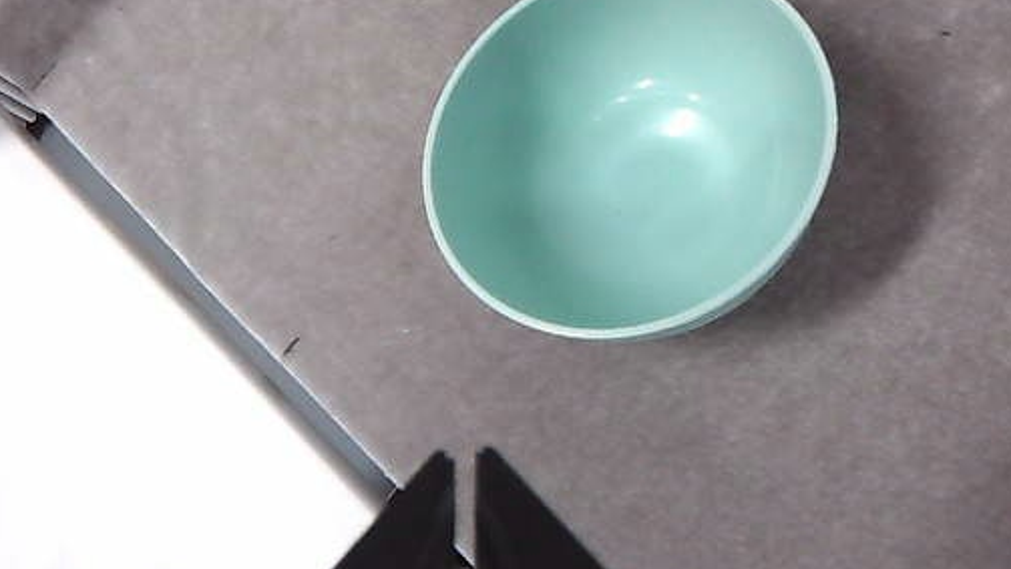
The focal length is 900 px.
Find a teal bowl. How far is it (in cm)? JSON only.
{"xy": [630, 145], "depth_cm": 31.2}
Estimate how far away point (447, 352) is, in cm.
32.2
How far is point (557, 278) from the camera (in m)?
0.298
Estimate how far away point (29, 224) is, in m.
0.429
